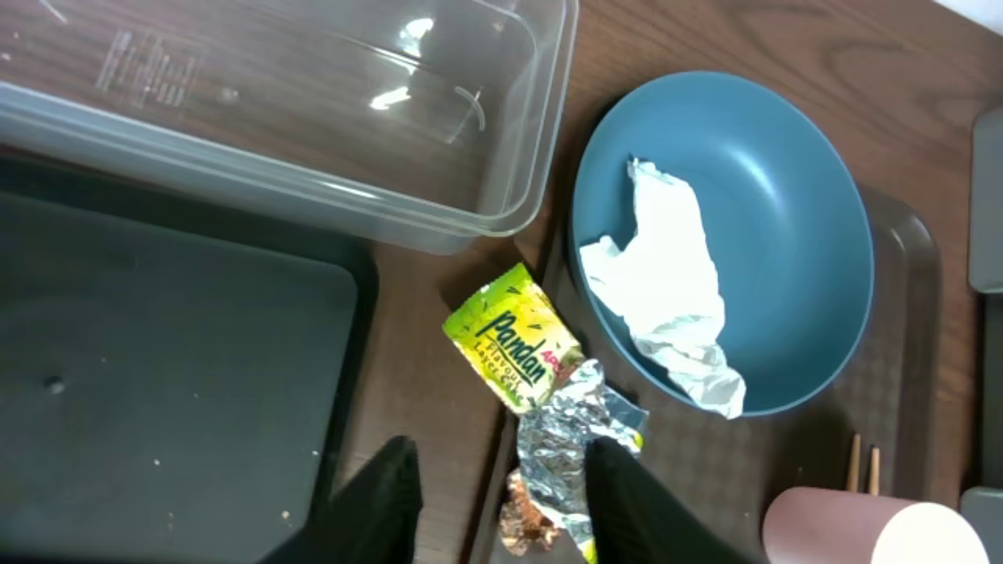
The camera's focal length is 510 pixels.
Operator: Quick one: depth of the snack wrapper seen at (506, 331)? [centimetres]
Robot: Looking through the camera, the snack wrapper seen at (506, 331) is about 27.1 cm away.
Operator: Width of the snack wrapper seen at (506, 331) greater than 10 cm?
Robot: No
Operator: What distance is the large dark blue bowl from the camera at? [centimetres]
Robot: Looking through the camera, the large dark blue bowl is about 33.3 cm away.
